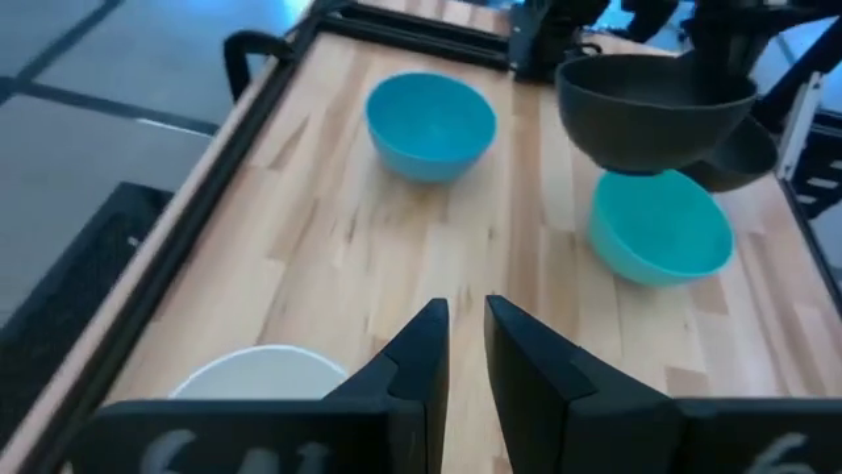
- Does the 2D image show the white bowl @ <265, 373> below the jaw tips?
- yes
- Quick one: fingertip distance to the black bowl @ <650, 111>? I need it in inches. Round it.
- 10 inches
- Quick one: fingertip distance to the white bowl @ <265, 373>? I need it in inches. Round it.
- 10 inches
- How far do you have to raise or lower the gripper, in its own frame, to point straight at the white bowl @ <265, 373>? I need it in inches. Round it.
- 6 inches down
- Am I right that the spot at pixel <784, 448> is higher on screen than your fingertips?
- no
